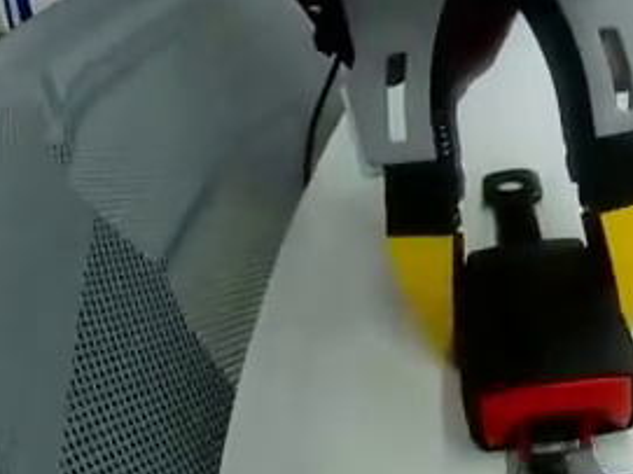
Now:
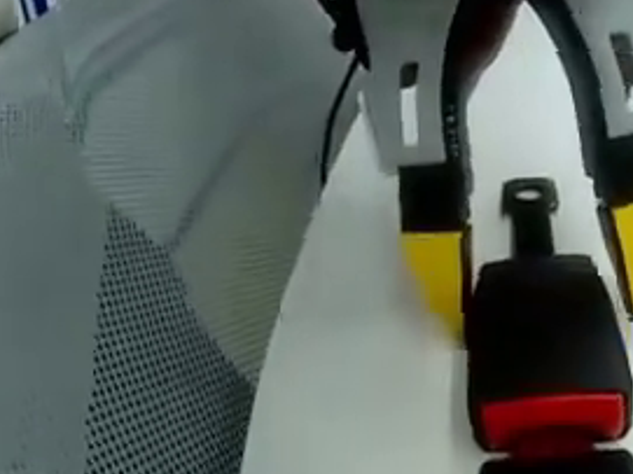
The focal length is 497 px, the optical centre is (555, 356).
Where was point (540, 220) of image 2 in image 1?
[524, 209]
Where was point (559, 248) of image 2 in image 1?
[546, 234]
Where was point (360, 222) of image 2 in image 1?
[344, 227]
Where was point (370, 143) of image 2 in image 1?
[353, 140]
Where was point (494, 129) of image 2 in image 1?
[480, 126]
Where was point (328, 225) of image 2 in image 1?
[312, 226]
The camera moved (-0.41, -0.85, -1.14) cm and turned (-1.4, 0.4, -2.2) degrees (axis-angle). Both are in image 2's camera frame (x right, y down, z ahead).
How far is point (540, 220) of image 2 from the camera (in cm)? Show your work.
Match in image 1: (524, 209)
Lens distortion: small
Without the rotation = (524, 209) rotated by (1.4, -0.4, 2.2) degrees = (526, 194)
Shift in y = 194 − 220 = -26 px
Pixels from centre = 194 − 356 = -162 px
Depth = (focal length × move down − pixels from centre × move ahead) ÷ shift = (497 × (-0.85) − (-162) × (-1.14)) ÷ (-26) = (-422.45 − 184.68) ÷ (-26) = -607.13 ÷ (-26) = 23.4 cm
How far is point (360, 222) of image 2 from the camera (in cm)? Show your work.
Match in image 1: (344, 227)
Lens distortion: too large to triangulate
Estimated depth ≈ 25.5 cm
